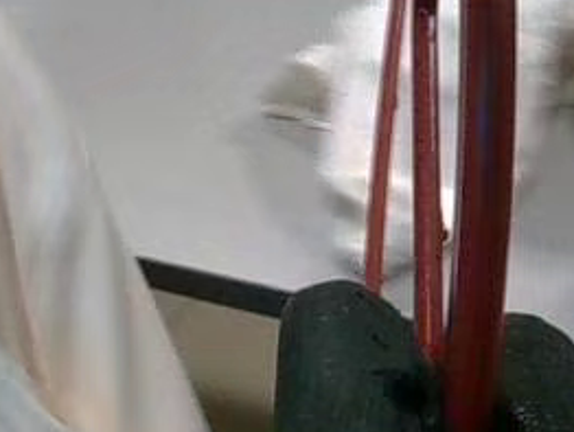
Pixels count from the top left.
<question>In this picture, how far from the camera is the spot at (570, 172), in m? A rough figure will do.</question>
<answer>The depth is 0.39 m.</answer>
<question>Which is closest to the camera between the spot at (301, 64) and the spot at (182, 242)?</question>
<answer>I'd say the spot at (182, 242).</answer>
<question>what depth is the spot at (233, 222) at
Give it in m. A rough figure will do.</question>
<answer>Depth: 0.41 m.</answer>
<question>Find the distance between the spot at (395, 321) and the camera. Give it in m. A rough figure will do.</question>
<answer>Roughly 0.08 m.</answer>
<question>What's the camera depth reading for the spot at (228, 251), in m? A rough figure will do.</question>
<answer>The depth is 0.39 m.</answer>
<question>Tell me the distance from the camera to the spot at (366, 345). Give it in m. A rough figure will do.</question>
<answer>0.07 m or so.</answer>
